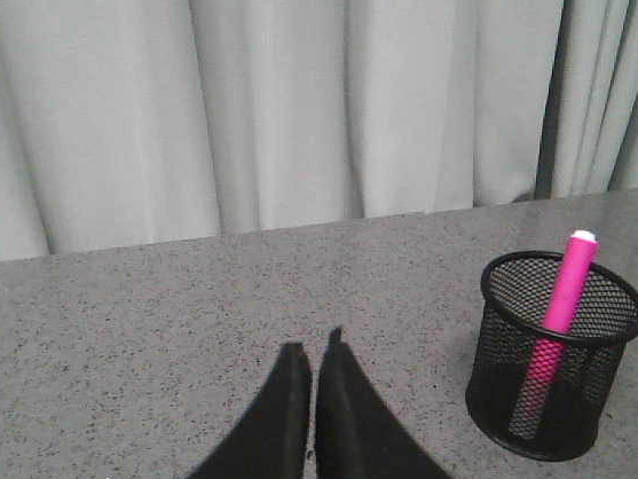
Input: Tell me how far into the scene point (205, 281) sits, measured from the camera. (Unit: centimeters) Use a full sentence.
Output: The range from the camera to point (205, 281) is 49.5 centimeters.
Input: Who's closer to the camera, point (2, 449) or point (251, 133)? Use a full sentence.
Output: Measured from the camera, the closer of point (2, 449) and point (251, 133) is point (2, 449).
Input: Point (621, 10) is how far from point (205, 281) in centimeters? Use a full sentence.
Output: Going straight from point (205, 281) to point (621, 10) covers 49.6 centimeters.
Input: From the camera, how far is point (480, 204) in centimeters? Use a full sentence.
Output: Point (480, 204) appears at a camera distance of 68.2 centimeters.
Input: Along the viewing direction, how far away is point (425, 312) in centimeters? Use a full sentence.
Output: The distance from the camera to point (425, 312) is 46.6 centimeters.
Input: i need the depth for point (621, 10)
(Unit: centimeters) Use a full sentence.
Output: The camera's distance to point (621, 10) comes out to 57.7 centimeters.
